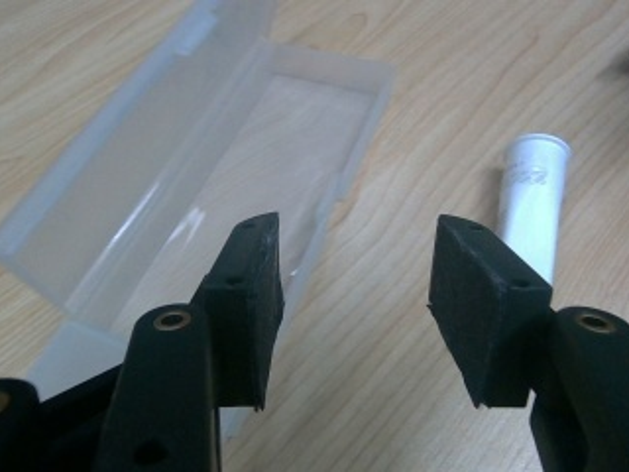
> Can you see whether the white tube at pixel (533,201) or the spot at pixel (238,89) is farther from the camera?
Probably the spot at pixel (238,89).
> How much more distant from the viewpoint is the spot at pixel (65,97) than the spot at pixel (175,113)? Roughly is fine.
It's 9 centimetres deeper.
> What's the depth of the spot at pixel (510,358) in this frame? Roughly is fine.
It's roughly 7 centimetres from the lens.
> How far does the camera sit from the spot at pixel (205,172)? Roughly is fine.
Depth: 21 centimetres.
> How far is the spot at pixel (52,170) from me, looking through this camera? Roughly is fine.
Maybe 11 centimetres.
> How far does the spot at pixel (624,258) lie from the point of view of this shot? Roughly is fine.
Looks like 17 centimetres.
